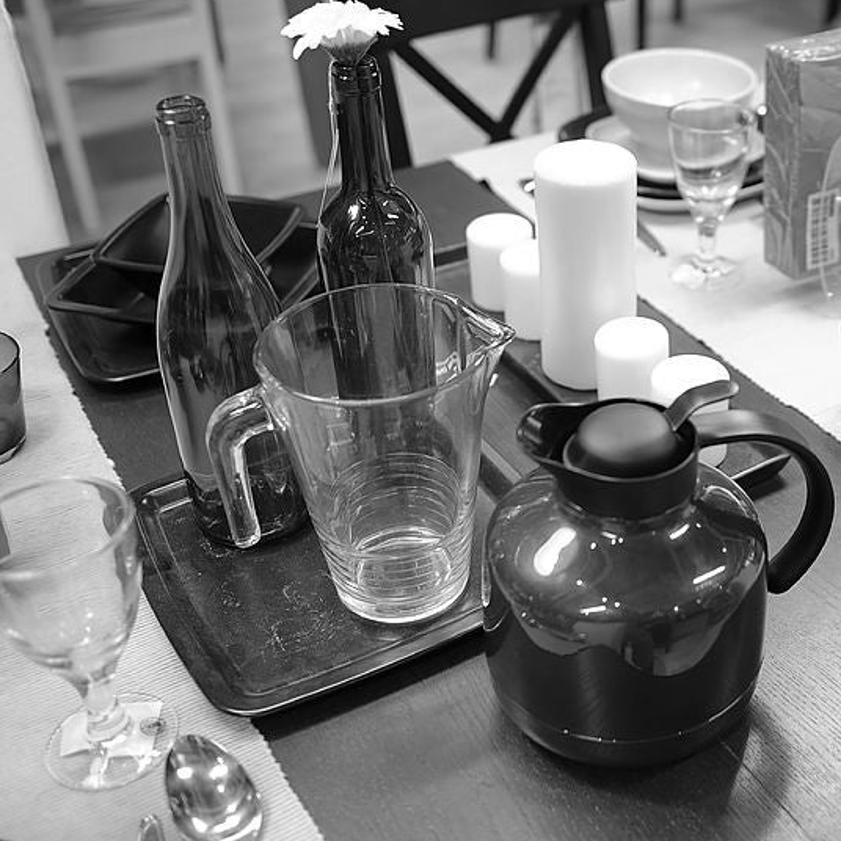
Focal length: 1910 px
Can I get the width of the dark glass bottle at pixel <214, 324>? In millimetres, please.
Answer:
That'd be about 79 mm.
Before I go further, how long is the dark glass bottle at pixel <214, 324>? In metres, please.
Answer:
I make the dark glass bottle at pixel <214, 324> about 0.284 m.
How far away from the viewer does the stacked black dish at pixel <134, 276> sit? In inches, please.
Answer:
Maybe 57.8 in.
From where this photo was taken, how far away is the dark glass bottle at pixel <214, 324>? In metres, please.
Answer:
I'd say 1.210 m.
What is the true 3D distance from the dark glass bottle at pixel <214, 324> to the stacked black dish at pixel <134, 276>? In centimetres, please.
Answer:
Close to 29.0 cm.
